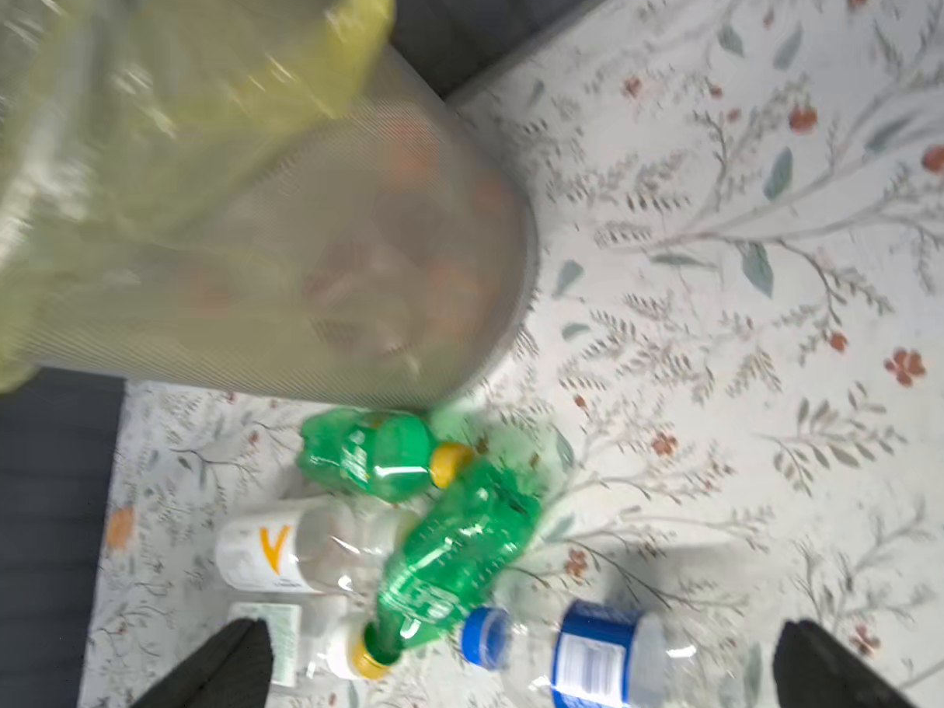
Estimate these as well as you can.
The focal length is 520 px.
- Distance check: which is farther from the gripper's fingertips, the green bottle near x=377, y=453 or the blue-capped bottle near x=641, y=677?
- The green bottle
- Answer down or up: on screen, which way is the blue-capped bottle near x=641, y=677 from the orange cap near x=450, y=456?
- Down
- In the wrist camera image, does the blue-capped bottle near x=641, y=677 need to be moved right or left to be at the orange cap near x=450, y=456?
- Left
